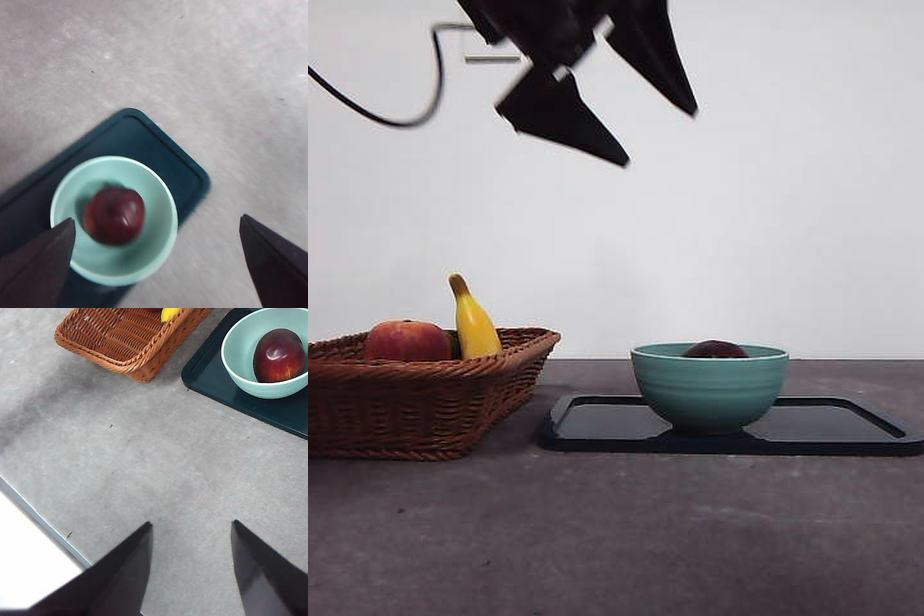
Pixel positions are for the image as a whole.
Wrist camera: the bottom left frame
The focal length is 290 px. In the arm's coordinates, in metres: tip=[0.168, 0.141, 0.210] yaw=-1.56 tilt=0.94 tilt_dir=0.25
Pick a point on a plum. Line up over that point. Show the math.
Plum: pixel (279, 355)
Where the gripper would land: (249, 586)
Gap right in the picture ≈ 0.062 m
Gap up in the picture ≈ 0.224 m
Picture right, in the arm's axes = (cos(yaw), sin(yaw)) = (cos(-1.56), sin(-1.56)) = (0.011, -1.000)
Picture up, in the arm's axes = (-sin(yaw), cos(yaw)) = (1.000, 0.011)
Move = gap right × picture right + gap up × picture up = 0.062 × (0.011, -1.000) + 0.224 × (1.000, 0.011) = (0.225, -0.060) m
New position = tip + move = (0.168, 0.141) + (0.225, -0.060) = (0.393, 0.081) m
Distance to move = √(0.225² + (-0.060)²) = 0.233 m
Lined up to begin with (within 0.02 m)? 0.233 ≥ 0.02, so no
